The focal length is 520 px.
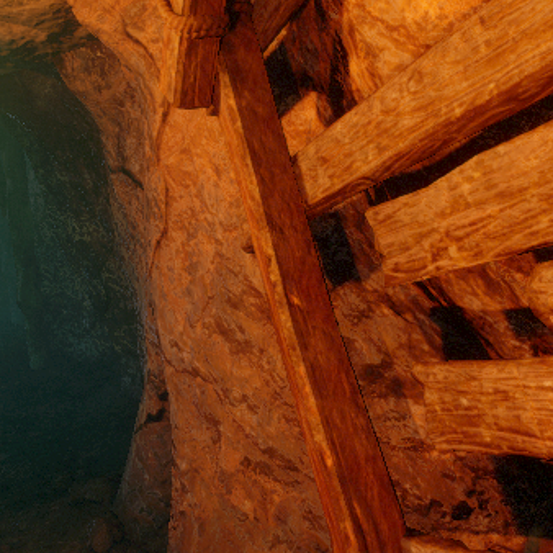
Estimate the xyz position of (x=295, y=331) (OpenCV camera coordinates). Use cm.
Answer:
(6, 18, 179)

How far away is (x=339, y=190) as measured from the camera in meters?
1.75

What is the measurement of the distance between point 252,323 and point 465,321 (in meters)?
1.47

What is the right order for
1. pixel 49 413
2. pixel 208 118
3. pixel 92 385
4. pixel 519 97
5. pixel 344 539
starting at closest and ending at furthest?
pixel 519 97 < pixel 344 539 < pixel 208 118 < pixel 49 413 < pixel 92 385

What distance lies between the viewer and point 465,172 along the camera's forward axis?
1.34 meters

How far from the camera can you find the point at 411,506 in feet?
8.21

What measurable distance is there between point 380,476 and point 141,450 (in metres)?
3.40

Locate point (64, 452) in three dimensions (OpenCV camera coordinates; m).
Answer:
(-2.56, 2.08, 6.24)

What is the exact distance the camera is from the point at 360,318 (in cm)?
253

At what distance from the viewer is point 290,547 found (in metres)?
3.08

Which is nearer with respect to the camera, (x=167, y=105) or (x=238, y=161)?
(x=238, y=161)

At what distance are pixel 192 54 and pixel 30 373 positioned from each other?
27.5ft

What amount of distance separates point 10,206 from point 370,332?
25.3 ft

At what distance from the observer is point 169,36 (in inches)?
72.7

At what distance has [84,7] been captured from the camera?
10.8 feet

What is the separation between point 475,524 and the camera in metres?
2.33

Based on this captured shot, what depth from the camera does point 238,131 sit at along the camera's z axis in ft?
6.10

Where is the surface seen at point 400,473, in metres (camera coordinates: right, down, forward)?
(0.55, 0.90, 2.53)

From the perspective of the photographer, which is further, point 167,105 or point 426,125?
point 167,105

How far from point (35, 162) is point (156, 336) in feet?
13.6

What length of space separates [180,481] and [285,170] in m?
2.61

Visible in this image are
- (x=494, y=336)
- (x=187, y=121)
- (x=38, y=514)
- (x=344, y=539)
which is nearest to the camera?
(x=344, y=539)

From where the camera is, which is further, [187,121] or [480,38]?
[187,121]
